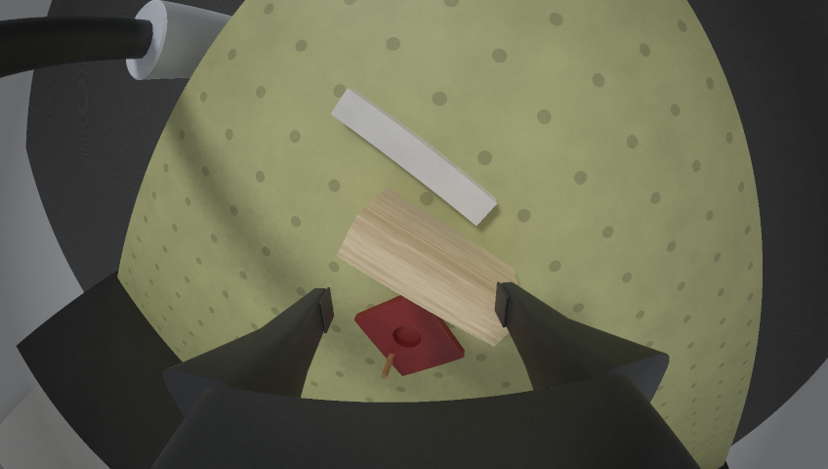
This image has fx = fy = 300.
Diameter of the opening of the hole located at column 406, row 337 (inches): 1
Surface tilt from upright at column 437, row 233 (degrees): 0
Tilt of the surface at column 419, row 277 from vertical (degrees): 90
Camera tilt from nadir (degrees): 25
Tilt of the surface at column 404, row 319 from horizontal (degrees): 0
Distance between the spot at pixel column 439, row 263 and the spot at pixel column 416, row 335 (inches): 5
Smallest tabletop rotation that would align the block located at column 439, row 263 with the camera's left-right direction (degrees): 30
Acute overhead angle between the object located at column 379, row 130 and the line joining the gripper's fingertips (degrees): 38
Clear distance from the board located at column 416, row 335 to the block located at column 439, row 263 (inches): 1
